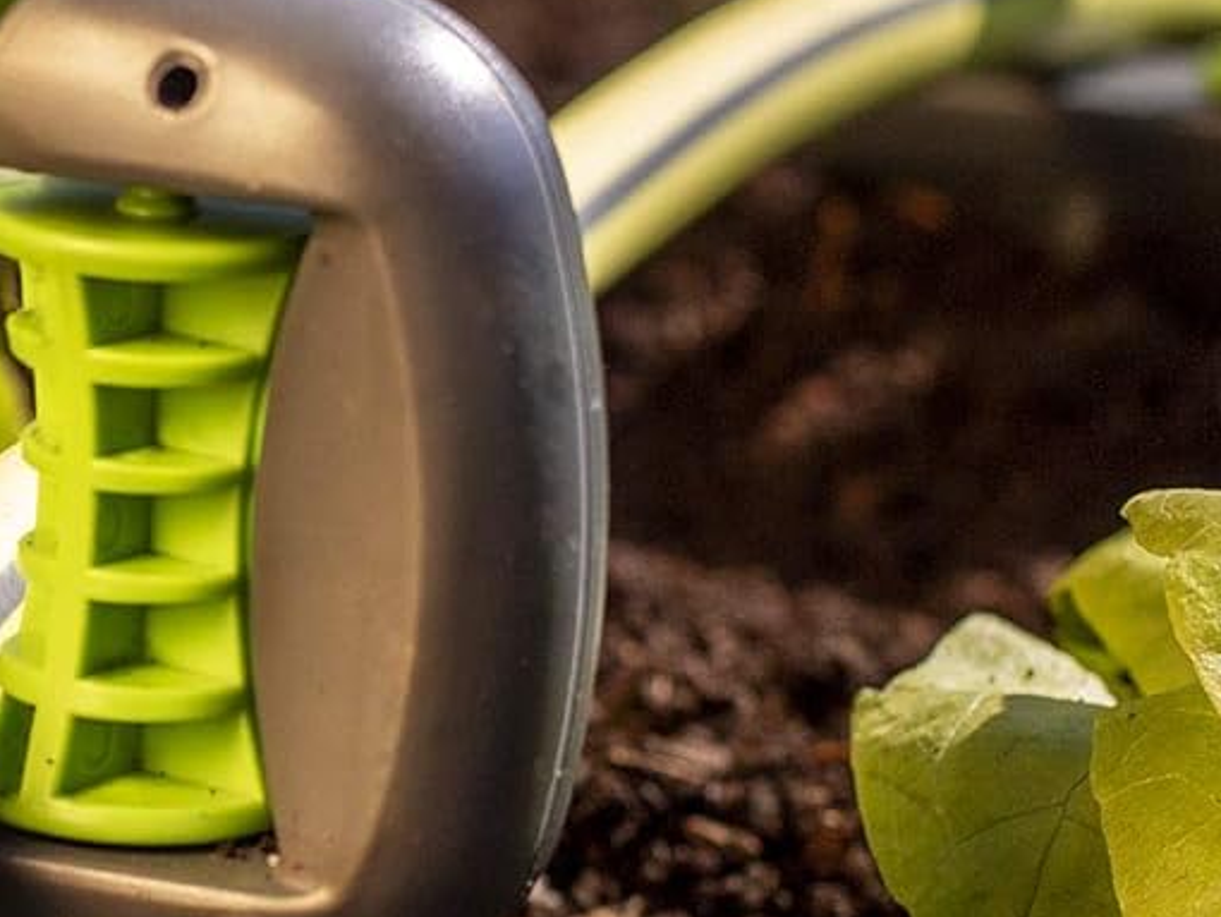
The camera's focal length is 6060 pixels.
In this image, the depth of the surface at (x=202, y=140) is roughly 0.459 m.
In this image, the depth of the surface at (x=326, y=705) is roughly 0.473 m.
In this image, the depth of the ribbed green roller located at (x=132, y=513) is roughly 0.486 m.
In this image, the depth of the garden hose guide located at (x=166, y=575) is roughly 0.481 m.
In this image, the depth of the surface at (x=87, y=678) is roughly 0.485 m.
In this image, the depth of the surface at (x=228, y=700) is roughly 0.485 m.
